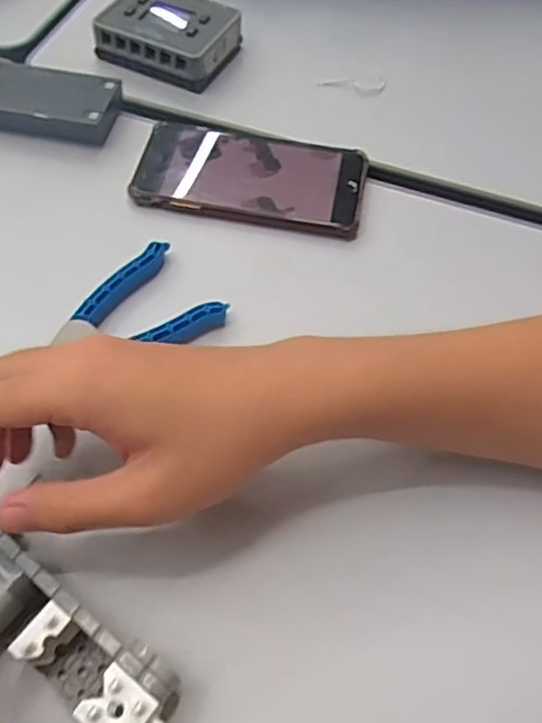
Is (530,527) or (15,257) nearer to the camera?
(530,527)

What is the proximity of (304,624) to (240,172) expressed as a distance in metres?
0.293

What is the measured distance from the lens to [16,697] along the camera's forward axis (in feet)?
0.927

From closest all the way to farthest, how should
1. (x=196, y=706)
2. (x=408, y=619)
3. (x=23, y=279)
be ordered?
(x=196, y=706), (x=408, y=619), (x=23, y=279)

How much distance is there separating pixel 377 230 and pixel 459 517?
199 millimetres

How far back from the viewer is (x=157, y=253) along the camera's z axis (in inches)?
16.02

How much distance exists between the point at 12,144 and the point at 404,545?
1.261 feet

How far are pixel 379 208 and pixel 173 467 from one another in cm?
26.7

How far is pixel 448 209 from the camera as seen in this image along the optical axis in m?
0.459

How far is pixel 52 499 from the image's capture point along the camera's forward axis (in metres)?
0.270

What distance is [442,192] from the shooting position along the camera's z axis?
18.17 inches

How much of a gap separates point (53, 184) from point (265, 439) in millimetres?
277

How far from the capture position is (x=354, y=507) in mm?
346

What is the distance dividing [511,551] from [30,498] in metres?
0.241

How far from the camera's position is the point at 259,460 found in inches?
11.01

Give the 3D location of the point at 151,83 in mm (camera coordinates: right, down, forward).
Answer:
(-97, -226, 512)

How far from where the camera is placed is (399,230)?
0.457 meters

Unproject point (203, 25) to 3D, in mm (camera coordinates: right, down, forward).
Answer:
(-54, -268, 501)

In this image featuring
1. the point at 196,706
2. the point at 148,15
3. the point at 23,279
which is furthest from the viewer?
the point at 148,15

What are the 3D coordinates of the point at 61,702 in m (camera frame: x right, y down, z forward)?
(-0.092, 0.149, 0.285)

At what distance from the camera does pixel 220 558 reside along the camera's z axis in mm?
327

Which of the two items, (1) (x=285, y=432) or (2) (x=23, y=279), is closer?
(1) (x=285, y=432)

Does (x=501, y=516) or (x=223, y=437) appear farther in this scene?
(x=501, y=516)
